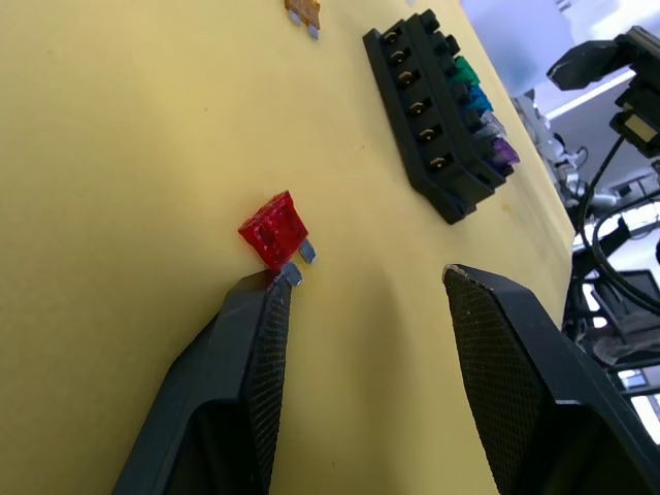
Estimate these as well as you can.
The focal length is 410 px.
Q1. Roughly how far is point (207, 114) from point (402, 60) in the actual scene? Round it.
A1. 13 cm

Q2. Point (356, 224) is how far from the camera? Round it.
A2. 13 cm

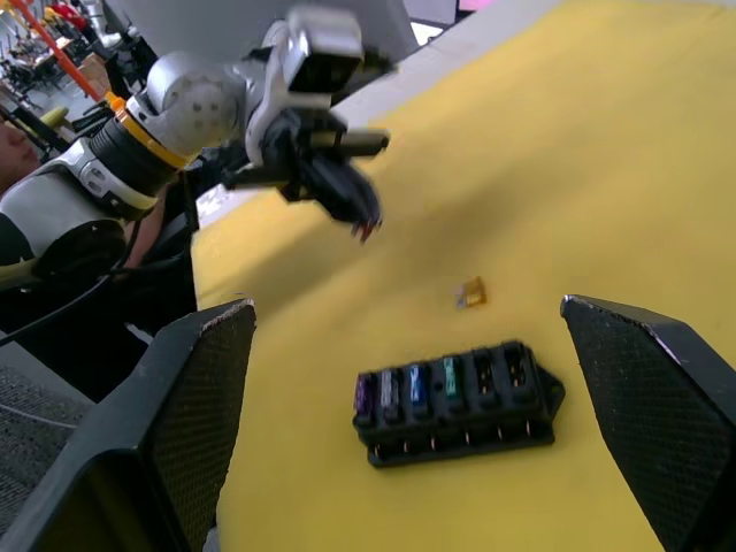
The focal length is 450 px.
Q3. Roughly how far is point (305, 105) from point (119, 225) in the actual scene? Round it.
A3. 19 cm

Q4. Point (119, 225) is how far from the camera? Round it.
A4. 37 cm

